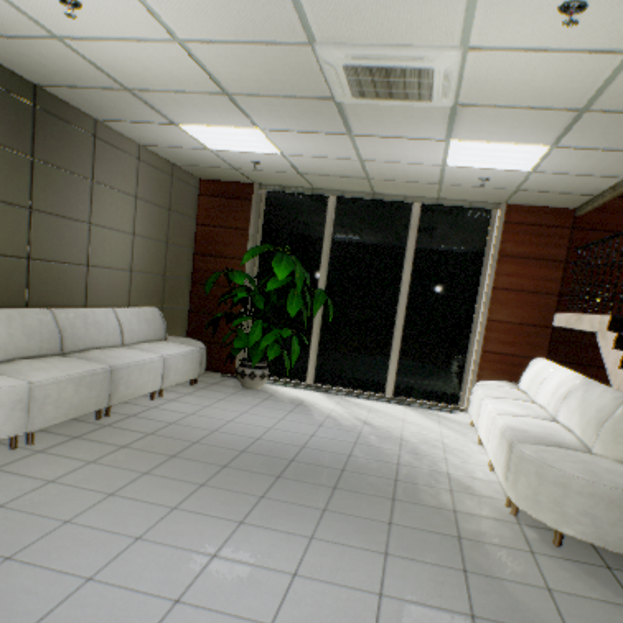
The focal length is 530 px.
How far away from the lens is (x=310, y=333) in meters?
9.17

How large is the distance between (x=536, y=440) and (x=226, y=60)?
3.96 meters

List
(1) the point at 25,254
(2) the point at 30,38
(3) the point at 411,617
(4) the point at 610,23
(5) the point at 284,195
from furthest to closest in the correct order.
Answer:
(5) the point at 284,195
(1) the point at 25,254
(2) the point at 30,38
(4) the point at 610,23
(3) the point at 411,617

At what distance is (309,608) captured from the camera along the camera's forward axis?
2581mm

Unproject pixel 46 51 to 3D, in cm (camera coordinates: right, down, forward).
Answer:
(-217, -208, 455)

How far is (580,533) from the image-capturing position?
11.7 ft

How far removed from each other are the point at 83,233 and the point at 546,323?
671 cm

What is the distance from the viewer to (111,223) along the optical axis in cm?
688

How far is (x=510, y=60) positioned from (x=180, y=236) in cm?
617

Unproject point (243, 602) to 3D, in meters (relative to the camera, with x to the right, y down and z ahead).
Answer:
(-0.36, 1.52, 2.57)

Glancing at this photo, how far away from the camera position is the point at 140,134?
683 centimetres

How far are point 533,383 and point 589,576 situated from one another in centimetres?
364

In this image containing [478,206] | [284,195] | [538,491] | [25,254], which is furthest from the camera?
[284,195]

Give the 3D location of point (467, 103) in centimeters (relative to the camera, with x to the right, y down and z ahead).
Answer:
(127, -166, 459)

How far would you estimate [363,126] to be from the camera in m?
5.49

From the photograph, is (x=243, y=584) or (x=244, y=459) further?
(x=244, y=459)

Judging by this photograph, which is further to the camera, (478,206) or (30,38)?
(478,206)

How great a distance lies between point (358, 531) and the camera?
11.7 ft

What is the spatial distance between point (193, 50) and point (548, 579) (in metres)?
4.47

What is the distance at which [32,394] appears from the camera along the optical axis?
4.42 meters

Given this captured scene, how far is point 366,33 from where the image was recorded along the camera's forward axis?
3638 mm

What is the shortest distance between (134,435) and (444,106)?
4108 mm
